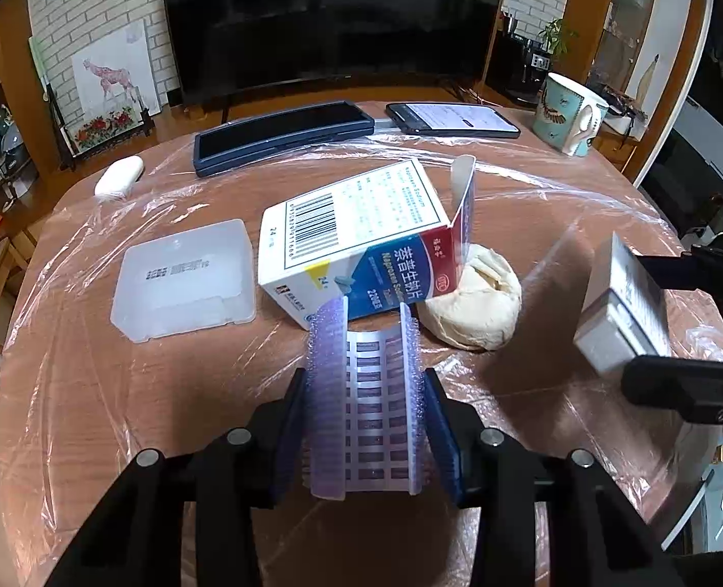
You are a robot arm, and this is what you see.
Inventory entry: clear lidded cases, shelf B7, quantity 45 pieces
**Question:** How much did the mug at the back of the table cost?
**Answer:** Can't tell from the photo

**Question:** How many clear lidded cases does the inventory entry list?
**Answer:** The entry lists 45 pieces.

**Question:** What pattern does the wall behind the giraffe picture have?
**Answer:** White bricks

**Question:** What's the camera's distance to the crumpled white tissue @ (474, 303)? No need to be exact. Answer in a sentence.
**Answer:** It's roughly 14 cm from the lens.

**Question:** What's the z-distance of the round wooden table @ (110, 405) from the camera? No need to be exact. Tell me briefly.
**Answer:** About 12 cm from the camera.

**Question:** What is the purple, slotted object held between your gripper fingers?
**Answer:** It looks like a plastic hair roller.

